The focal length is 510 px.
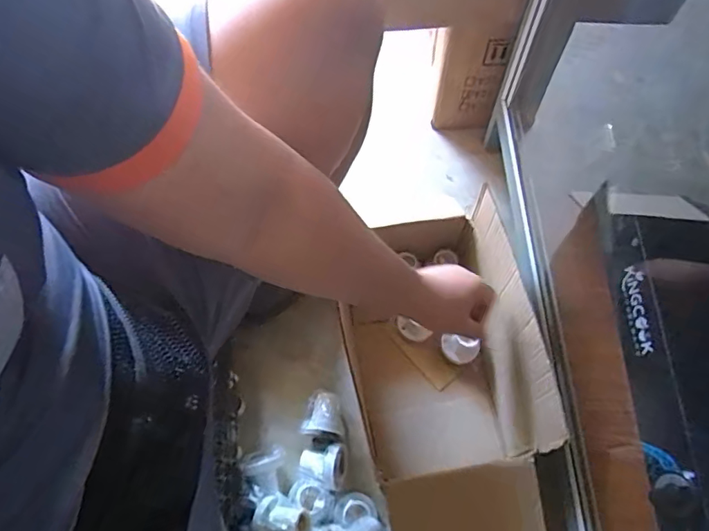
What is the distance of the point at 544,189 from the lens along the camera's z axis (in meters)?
0.963

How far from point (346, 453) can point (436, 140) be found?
55.0 cm

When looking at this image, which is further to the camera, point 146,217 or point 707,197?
point 707,197

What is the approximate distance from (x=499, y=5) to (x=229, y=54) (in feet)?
1.478

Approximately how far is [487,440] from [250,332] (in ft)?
1.197

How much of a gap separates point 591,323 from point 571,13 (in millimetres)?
405

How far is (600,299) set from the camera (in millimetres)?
646

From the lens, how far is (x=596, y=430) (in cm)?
58.6

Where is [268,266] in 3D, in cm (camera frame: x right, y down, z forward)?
(-6.7, 0.1, 40.0)

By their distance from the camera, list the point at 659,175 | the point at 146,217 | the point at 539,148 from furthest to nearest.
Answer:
1. the point at 539,148
2. the point at 659,175
3. the point at 146,217

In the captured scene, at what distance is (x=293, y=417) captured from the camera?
73.2 cm

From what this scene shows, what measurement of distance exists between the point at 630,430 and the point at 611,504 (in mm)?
83

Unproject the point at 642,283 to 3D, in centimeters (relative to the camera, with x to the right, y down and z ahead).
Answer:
(33.4, 2.1, 59.1)

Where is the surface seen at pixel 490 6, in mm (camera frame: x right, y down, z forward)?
(187, -354, 702)

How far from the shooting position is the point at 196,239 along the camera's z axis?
0.349 meters

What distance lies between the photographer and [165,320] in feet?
1.278

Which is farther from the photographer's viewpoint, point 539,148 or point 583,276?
point 539,148

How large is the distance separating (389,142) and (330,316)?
360mm

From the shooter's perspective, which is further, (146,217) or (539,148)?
(539,148)

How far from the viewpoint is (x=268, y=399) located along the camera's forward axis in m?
0.739

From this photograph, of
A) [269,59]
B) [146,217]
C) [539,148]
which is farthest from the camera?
[539,148]

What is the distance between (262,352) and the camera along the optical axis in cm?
74.8

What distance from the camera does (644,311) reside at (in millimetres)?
588
